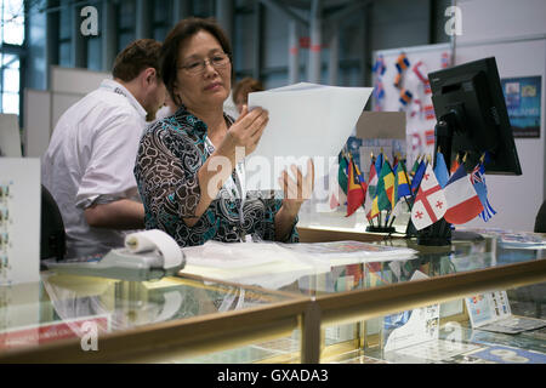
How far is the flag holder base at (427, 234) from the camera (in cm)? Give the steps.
Edge pixels: (405, 232), (452, 232)
Actual size ≈ 14.9 cm
Size in pixels = 452 - 405 = 47 px
Focal length ≈ 610 px
Depth = focal length · actual size / size in pixels = 610 · 14.9 / 47 = 193.4 cm
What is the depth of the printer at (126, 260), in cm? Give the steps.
Edge pixels: (49, 271), (179, 246)
Actual size ≈ 24.1 cm
Size in pixels = √((179 - 49)² + (271 - 246)²) = 132 px
Depth = focal length · actual size / size in pixels = 610 · 24.1 / 132 = 111.4 cm
